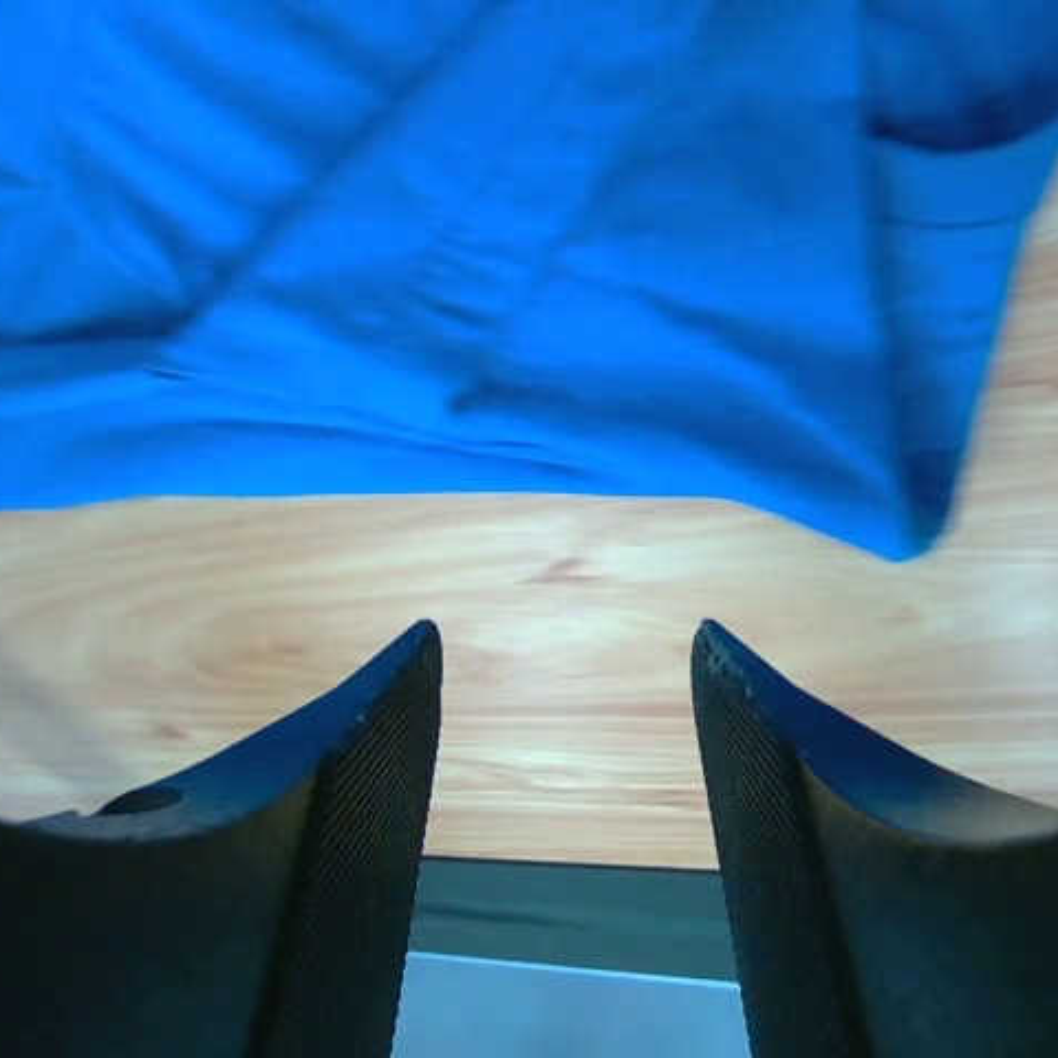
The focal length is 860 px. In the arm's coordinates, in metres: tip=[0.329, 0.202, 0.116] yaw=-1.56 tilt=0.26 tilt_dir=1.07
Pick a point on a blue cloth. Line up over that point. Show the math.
Blue cloth: at (214, 247)
Going straight down, the gripper lands at: (648, 381)
Error right in the picture ≈ -0.115 m
Error up in the picture ≈ 0.021 m
Picture right, in the arm's axes = (cos(yaw), sin(yaw)) = (cos(-1.56), sin(-1.56)) = (0.011, -1.000)
Picture up, in the arm's axes = (-sin(yaw), cos(yaw)) = (1.000, 0.011)
Move = error right × picture right + error up × picture up = -0.115 × (0.011, -1.000) + 0.021 × (1.000, 0.011) = (0.020, 0.115) m
Target = tip + move = (0.329, 0.202) + (0.020, 0.115) = (0.349, 0.317) m
Distance to move = √(0.020² + 0.115²) = 0.117 m
Lined up before moving (within 0.02 m)? 0.117 ≥ 0.02, so no
